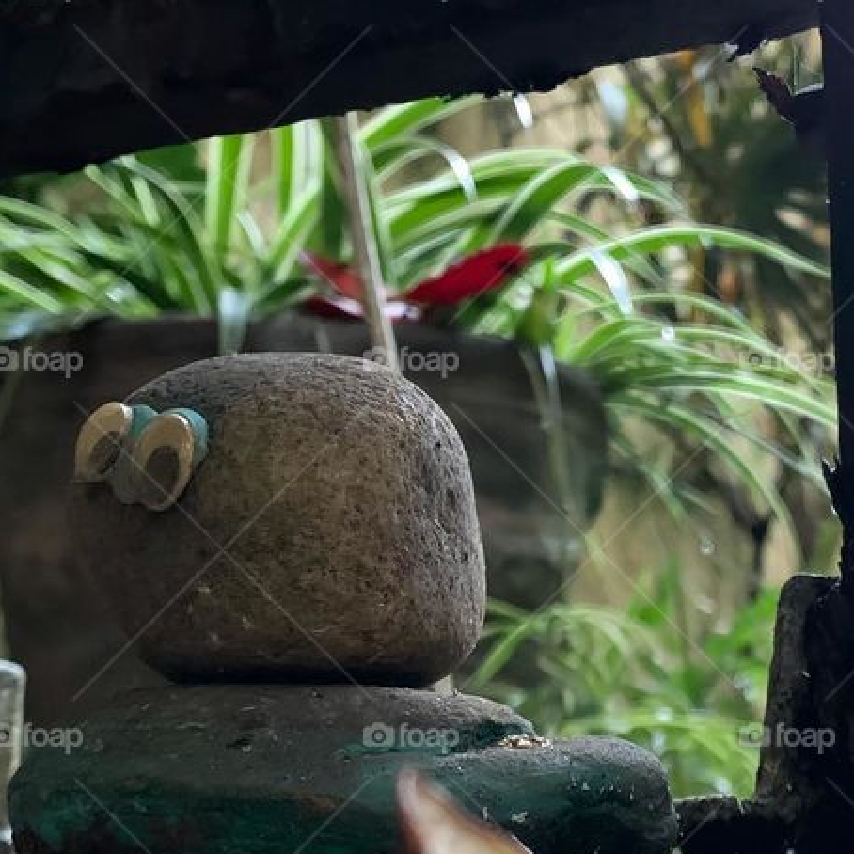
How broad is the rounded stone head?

6.8 cm

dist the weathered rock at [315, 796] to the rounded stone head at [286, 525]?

6.2 cm

